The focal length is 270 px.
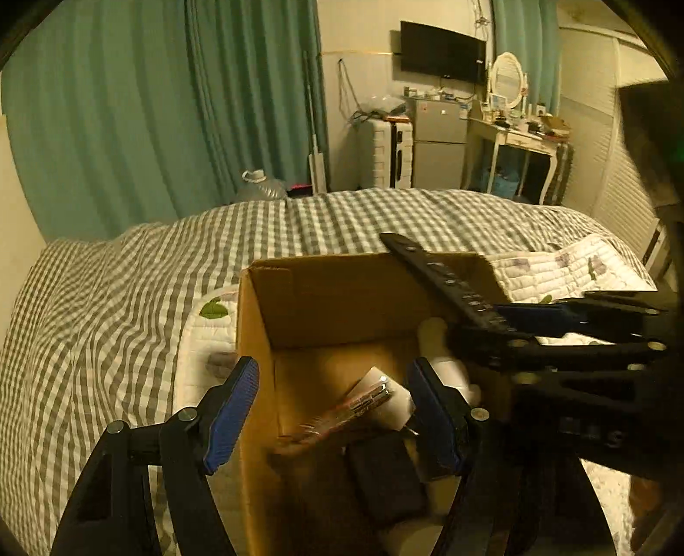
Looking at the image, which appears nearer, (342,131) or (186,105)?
(186,105)

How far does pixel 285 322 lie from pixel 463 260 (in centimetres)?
15.3

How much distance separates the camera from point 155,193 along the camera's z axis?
996 millimetres

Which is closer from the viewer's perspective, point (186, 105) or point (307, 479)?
point (307, 479)

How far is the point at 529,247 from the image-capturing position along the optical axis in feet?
1.120

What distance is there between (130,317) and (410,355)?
31.7cm

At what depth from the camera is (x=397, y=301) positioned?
0.712 feet

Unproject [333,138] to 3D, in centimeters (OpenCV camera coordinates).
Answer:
(-5.2, -104.7, 181.3)

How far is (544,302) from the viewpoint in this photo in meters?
0.285

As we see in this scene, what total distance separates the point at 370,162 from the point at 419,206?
1402mm

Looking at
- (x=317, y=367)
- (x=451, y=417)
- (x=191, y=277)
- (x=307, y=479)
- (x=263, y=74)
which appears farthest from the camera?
(x=263, y=74)

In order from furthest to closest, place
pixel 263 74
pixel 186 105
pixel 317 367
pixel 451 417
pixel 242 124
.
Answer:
1. pixel 242 124
2. pixel 263 74
3. pixel 186 105
4. pixel 317 367
5. pixel 451 417

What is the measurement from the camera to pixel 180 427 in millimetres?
61

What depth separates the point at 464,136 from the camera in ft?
5.005

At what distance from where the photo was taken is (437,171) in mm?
1667

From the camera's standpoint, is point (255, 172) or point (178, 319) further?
point (255, 172)

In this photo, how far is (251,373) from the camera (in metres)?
0.100

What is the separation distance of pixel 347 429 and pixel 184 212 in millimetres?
1514

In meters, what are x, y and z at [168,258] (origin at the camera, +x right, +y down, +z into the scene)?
(-0.254, -0.031, 0.334)

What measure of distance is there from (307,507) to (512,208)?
0.551 meters

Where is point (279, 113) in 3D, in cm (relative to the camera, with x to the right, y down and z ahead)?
(-43.9, -120.3, 164.6)

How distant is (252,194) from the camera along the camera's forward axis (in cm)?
134.1

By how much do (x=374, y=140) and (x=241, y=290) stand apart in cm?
158.0
